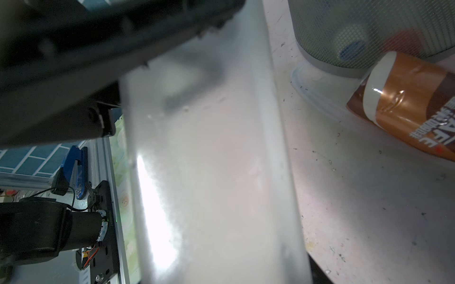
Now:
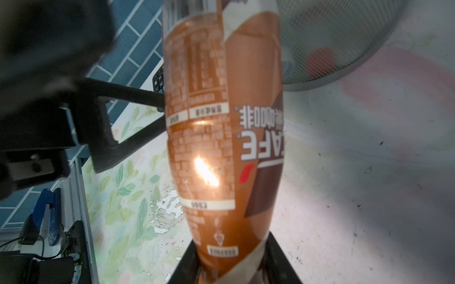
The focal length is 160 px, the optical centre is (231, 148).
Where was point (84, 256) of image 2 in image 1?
[110, 214]
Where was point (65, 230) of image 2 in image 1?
[92, 187]
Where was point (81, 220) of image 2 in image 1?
[107, 180]
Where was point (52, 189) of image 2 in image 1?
[79, 147]
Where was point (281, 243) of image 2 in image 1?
[322, 238]
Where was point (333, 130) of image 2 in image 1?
hidden
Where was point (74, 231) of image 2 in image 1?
[101, 189]
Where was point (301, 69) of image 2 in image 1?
[378, 53]
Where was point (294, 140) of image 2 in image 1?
[350, 133]
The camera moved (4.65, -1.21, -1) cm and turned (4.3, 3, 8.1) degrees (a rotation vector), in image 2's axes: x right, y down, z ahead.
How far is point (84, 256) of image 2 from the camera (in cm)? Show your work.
Same point in image 1: (110, 214)
Lens distortion: small, but non-square pixels can throw off triangulation
Depth by eye ≈ 32.8 cm
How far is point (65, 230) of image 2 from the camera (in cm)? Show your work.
Same point in image 1: (92, 187)
Lens distortion: small, but non-square pixels can throw off triangulation
Depth by eye ≈ 38.4 cm
